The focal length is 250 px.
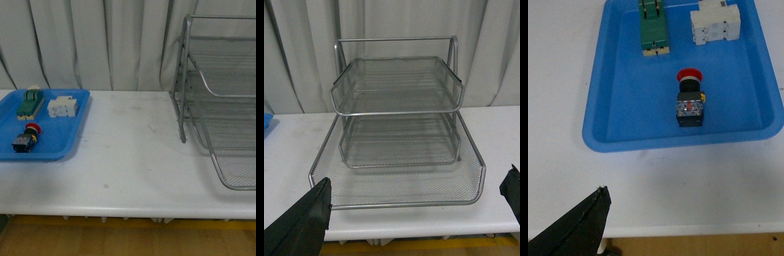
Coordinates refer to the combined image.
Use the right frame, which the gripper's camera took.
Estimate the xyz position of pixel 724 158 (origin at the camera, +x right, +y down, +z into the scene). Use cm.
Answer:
(8.9, 3.9, 31.9)

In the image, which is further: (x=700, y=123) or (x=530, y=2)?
(x=530, y=2)

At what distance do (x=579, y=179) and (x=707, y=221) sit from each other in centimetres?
17.6

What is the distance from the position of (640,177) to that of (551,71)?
263 mm

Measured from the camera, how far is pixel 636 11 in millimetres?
491

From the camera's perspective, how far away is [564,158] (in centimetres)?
36.8

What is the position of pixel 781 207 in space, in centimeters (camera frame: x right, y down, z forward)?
(14.6, 9.2, 27.4)

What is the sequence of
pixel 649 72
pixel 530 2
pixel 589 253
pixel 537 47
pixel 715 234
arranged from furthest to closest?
pixel 530 2 → pixel 537 47 → pixel 649 72 → pixel 715 234 → pixel 589 253

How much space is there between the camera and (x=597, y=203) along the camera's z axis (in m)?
0.091

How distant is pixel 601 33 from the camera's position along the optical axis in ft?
1.431

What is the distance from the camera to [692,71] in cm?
35.2

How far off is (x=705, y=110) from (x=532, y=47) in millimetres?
357

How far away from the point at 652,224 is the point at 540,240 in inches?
9.47

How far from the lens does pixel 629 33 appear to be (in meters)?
0.466

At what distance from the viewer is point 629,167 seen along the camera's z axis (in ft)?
1.118

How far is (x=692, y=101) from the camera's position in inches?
13.08

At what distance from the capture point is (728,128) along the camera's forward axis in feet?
1.102

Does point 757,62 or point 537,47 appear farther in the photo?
point 537,47

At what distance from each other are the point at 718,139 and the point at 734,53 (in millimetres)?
172

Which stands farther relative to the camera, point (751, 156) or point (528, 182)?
point (528, 182)

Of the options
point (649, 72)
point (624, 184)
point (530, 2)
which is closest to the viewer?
point (624, 184)

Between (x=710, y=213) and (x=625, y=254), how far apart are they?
0.839 m

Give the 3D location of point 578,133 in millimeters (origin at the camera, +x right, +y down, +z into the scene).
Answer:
(-113, 9, 384)
